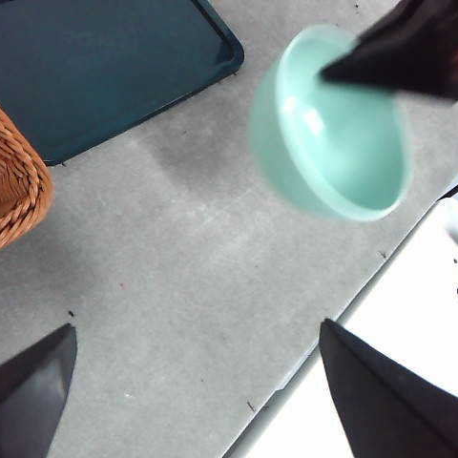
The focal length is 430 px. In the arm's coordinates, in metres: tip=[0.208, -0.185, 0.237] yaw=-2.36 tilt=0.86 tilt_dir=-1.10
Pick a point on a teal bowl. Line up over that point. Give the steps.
Teal bowl: pixel (329, 142)
Going straight down, the gripper lands at: (102, 396)
Error right in the picture ≈ 0.141 m
Error up in the picture ≈ 0.174 m
Picture right, in the arm's axes = (cos(yaw), sin(yaw)) = (cos(-2.36), sin(-2.36)) = (-0.710, -0.704)
Picture up, in the arm's axes = (-sin(yaw), cos(yaw)) = (0.704, -0.710)
Move = error right × picture right + error up × picture up = 0.141 × (-0.710, -0.704) + 0.174 × (0.704, -0.710) = (0.022, -0.223) m
New position = tip + move = (0.208, -0.185) + (0.022, -0.223) = (0.230, -0.408) m
Distance to move = √(0.022² + (-0.223)²) = 0.224 m
Lined up before the move (within 0.02 m)? 0.224 ≥ 0.02, so no
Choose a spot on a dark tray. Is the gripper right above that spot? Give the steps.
Dark tray: pixel (79, 71)
Going straight down, the gripper lands at: (102, 396)
Error right in the picture ≈ -0.046 m
Error up in the picture ≈ 0.271 m
Picture right, in the arm's axes = (cos(yaw), sin(yaw)) = (cos(-2.36), sin(-2.36)) = (-0.710, -0.704)
Picture up, in the arm's axes = (-sin(yaw), cos(yaw)) = (0.704, -0.710)
Move = error right × picture right + error up × picture up = -0.046 × (-0.710, -0.704) + 0.271 × (0.704, -0.710) = (0.223, -0.160) m
New position = tip + move = (0.208, -0.185) + (0.223, -0.160) = (0.431, -0.345) m
Distance to move = √(0.223² + (-0.160)²) = 0.274 m
Lined up (within 0.02 m)? 0.274 ≥ 0.02, so no
